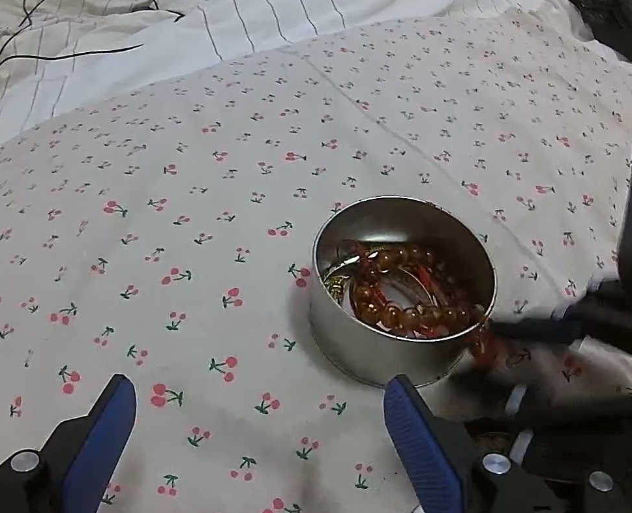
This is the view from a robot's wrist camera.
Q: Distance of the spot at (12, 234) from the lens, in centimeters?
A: Roughly 25.8 cm.
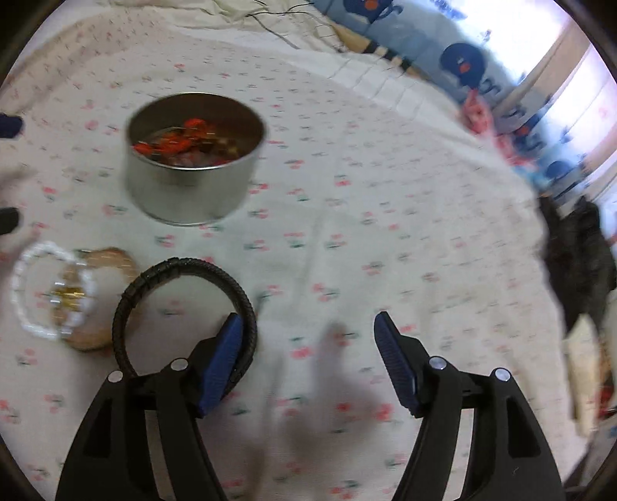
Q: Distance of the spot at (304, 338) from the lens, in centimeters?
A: Roughly 13.1 cm.
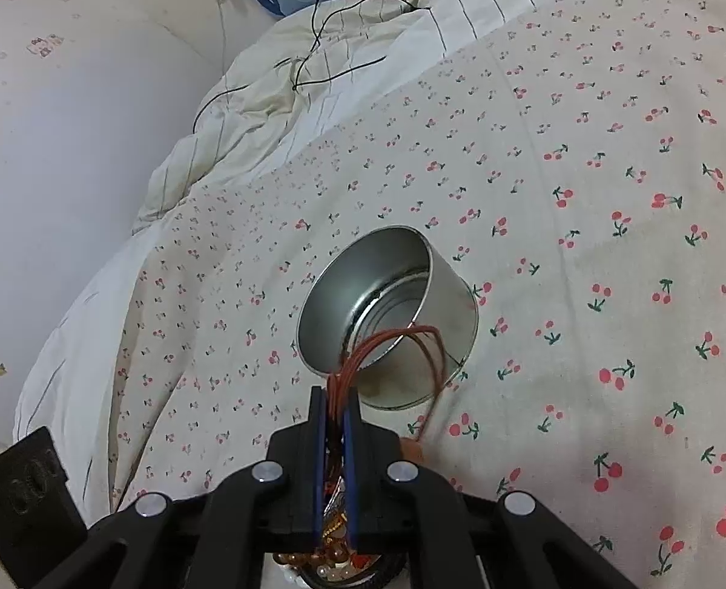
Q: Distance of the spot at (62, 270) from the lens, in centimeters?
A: Roughly 67.4 cm.
